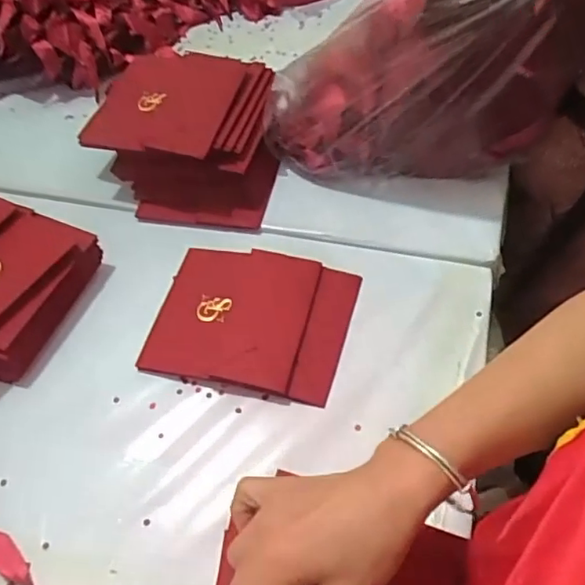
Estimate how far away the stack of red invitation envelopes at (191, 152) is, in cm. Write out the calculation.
Edge pixels: (79, 142), (261, 142)
Actual size ≈ 19.3 cm
Size in pixels = 261 - 79 = 182 px
Focal length ≈ 570 px
Depth = focal length * actual size / size in pixels = 570 * 19.3 / 182 = 60.4 cm
